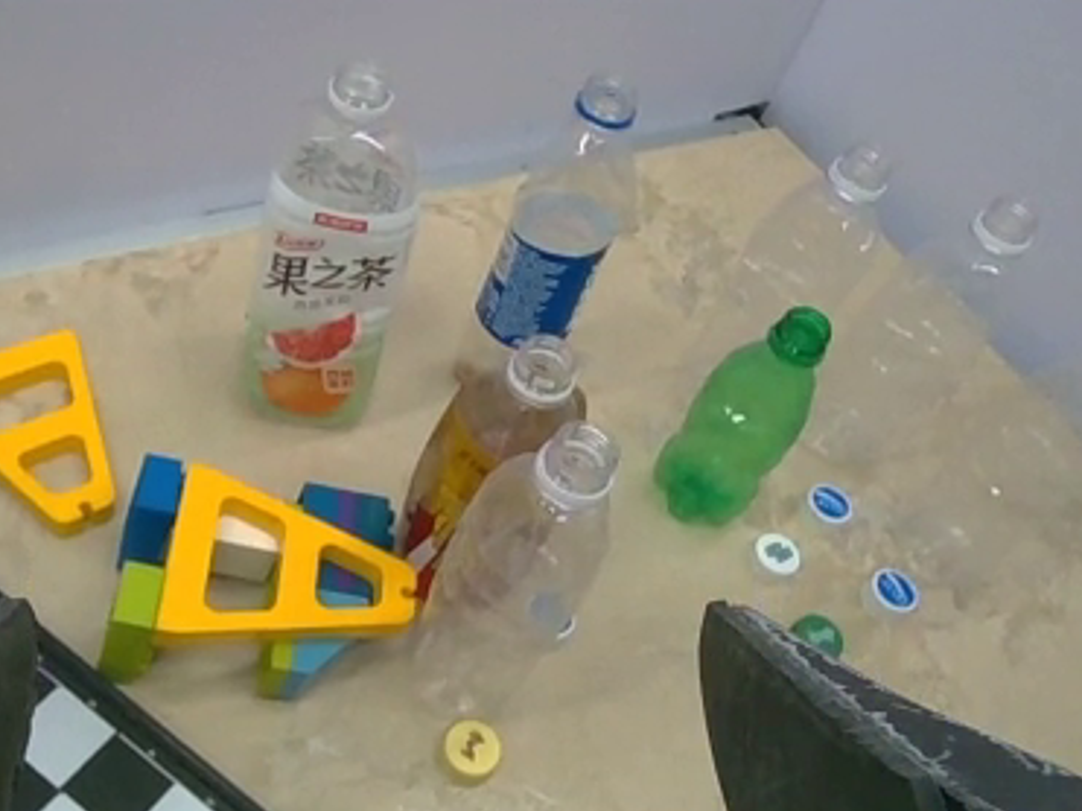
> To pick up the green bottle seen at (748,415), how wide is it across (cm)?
I'd say 5.8 cm.
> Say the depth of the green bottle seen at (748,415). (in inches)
Roughly 24.6 in from the viewpoint.
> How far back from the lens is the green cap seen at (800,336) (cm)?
The depth is 59.6 cm.
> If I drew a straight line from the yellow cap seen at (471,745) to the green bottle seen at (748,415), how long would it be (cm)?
Just about 23.3 cm.
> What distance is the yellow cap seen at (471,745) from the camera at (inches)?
Somewhere near 22.4 in.
